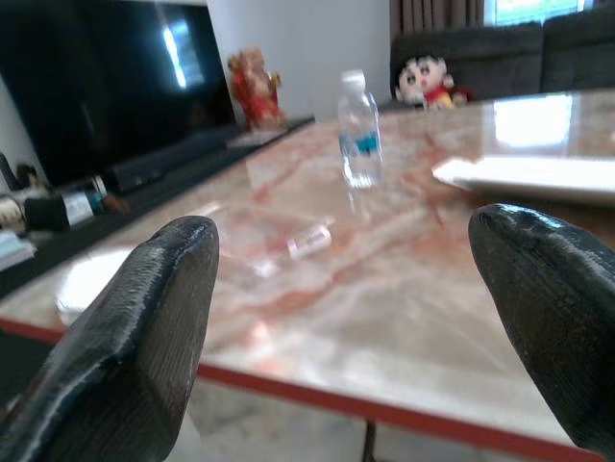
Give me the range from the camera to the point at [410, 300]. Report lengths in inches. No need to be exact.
11in

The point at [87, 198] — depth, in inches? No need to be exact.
46in

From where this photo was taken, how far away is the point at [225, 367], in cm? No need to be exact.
24cm

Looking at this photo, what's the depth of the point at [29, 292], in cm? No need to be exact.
39cm

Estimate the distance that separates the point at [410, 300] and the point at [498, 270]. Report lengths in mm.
192mm

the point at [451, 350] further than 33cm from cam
no

